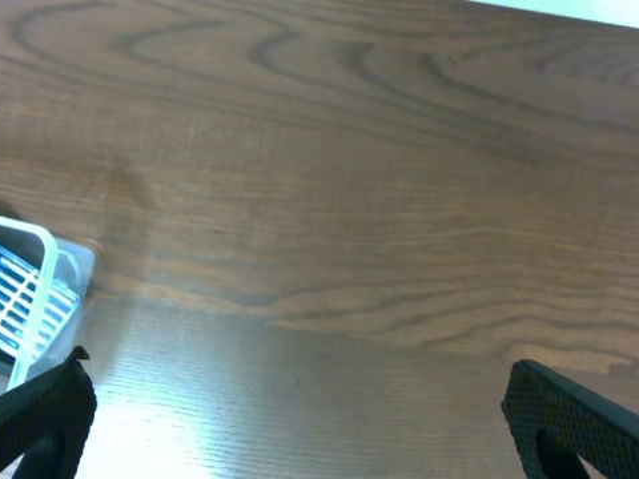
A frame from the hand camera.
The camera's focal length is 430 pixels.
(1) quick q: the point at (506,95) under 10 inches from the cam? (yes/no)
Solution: no
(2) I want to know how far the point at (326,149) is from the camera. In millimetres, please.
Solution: 419
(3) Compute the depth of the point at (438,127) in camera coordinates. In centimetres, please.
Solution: 42.8
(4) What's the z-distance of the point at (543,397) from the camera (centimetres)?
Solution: 8.3
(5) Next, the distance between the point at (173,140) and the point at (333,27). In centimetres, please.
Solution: 19.5
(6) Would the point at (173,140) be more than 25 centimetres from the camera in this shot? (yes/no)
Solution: yes
